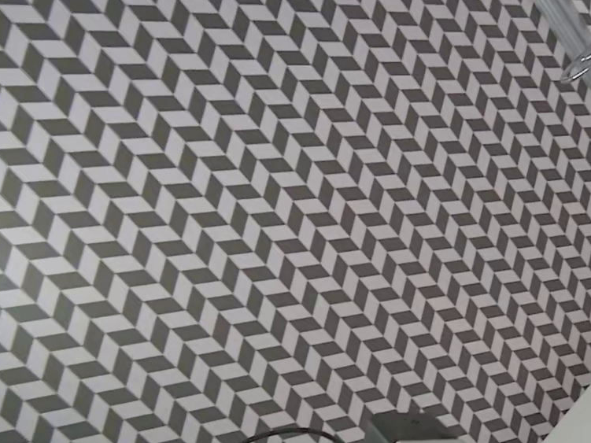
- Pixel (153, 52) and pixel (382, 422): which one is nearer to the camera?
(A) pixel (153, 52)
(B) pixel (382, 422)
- B
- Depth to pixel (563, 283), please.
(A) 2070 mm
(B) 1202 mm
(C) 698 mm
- C
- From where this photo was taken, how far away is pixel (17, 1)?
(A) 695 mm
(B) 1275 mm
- A
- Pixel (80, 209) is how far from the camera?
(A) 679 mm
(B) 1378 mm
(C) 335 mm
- A
